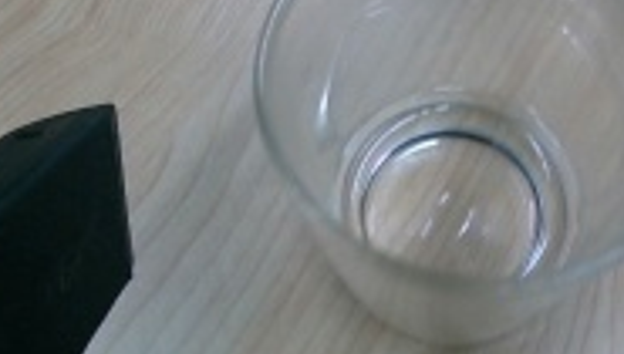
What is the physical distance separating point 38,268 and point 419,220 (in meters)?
0.128

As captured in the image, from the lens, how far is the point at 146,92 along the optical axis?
0.708 ft

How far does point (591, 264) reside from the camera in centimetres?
10.5

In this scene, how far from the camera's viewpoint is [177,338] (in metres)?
0.191

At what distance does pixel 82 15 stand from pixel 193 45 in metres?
0.037

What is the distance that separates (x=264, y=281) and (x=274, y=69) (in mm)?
83

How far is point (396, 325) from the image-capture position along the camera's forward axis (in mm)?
179

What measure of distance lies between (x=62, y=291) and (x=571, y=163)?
5.58 inches

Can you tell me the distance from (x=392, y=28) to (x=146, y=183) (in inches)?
3.32

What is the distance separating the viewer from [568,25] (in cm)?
14.6

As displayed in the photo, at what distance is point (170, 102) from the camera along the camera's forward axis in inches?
8.42

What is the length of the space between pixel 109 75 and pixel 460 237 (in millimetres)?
111

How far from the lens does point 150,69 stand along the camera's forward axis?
21.9 centimetres

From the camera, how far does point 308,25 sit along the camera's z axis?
0.132m

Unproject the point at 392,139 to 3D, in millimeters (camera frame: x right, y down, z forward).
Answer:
(22, -10, 199)

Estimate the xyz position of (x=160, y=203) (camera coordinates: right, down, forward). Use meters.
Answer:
(-0.040, 0.007, 0.204)

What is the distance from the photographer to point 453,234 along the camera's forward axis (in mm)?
190

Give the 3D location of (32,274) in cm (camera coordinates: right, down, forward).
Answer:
(-2.7, 0.9, 7.6)
